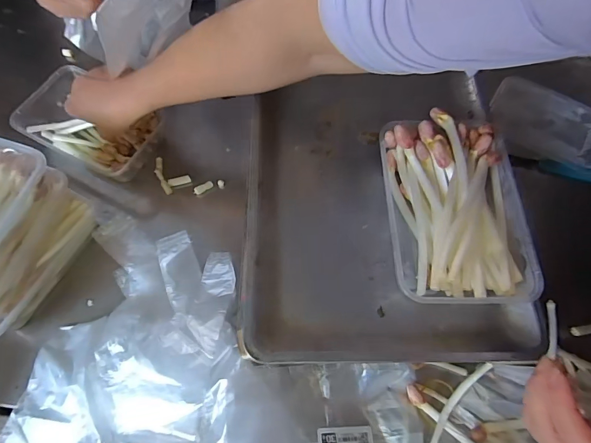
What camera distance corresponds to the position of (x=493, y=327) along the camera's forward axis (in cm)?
30.4

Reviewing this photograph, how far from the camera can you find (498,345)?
0.295 m

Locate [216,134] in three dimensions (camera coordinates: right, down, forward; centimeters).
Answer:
(-13.1, -14.4, 60.8)

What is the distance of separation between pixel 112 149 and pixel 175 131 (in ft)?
0.352

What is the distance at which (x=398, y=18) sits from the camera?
24.7 cm

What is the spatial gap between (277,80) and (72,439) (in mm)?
385

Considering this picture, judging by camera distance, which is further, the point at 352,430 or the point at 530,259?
the point at 352,430

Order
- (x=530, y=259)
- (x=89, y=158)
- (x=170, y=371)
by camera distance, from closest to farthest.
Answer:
(x=530, y=259)
(x=170, y=371)
(x=89, y=158)

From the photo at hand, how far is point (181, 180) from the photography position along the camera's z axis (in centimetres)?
48.0

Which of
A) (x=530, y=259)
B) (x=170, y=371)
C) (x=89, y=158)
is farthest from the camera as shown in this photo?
(x=89, y=158)

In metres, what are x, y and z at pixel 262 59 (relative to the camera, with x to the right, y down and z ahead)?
(-0.028, -0.140, 0.318)

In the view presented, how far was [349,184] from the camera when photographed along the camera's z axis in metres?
0.363

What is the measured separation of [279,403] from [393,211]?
0.682 feet

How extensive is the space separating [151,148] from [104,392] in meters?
0.295

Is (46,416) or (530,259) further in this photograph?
(46,416)

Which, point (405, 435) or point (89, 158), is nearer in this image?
point (405, 435)

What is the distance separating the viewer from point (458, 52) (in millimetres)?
245

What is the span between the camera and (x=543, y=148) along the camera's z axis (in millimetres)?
510

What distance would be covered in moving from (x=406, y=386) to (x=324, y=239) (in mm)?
187

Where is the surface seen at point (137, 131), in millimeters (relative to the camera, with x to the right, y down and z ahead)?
(-205, -118, 477)

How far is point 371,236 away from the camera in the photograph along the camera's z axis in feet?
1.116

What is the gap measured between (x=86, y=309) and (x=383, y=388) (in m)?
0.334

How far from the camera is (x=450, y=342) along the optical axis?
11.76 inches
